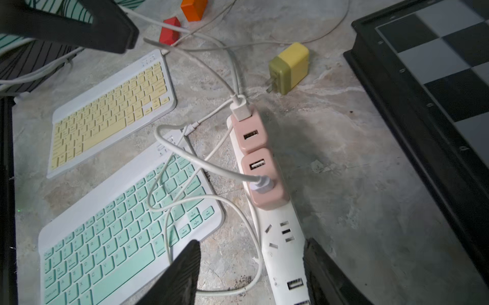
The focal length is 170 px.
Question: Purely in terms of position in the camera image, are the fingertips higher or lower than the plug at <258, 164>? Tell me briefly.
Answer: In the camera image, the fingertips appear lower than the plug at <258, 164>.

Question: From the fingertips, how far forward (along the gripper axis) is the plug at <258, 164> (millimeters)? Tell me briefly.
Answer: Along the tool axis, the plug at <258, 164> sits beyond the tool tip by 53 millimeters.

